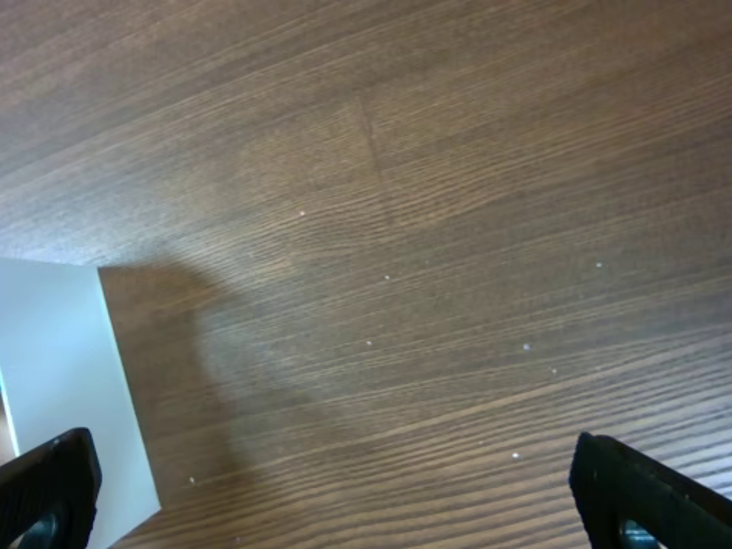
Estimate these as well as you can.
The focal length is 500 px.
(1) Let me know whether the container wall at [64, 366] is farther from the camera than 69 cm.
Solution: No
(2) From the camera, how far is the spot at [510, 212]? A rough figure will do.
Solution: Looks like 32 cm.
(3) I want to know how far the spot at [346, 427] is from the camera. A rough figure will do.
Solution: About 33 cm.
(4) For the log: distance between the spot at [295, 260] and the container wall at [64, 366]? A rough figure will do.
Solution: About 16 cm.
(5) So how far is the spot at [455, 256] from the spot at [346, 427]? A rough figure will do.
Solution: It comes to 13 cm.
